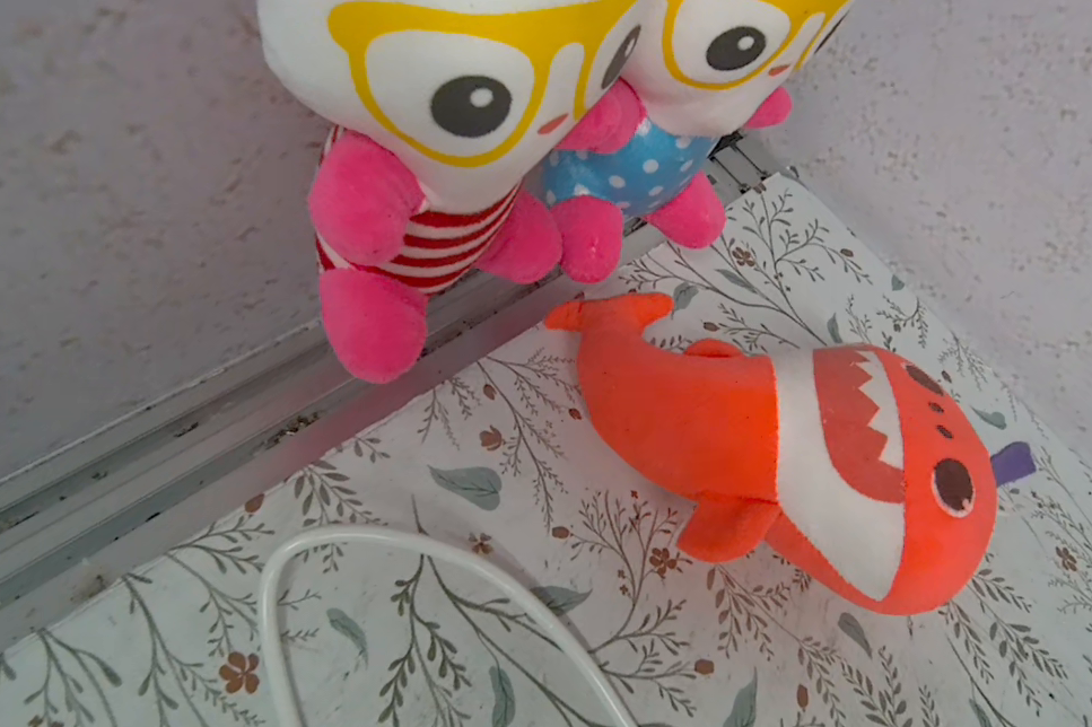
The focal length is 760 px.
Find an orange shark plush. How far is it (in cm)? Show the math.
Pixel: (826, 453)
Edges: (583, 392), (994, 514)
Span in pixels = √((994 - 583)² + (514 - 392)²) = 429 px
Physical span ≈ 18.1 cm
Depth = focal length · physical span / span in pixels = 760 · 18.1 / 429 = 32.1 cm
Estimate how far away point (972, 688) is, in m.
0.371
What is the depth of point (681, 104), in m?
0.300
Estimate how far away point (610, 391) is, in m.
0.346
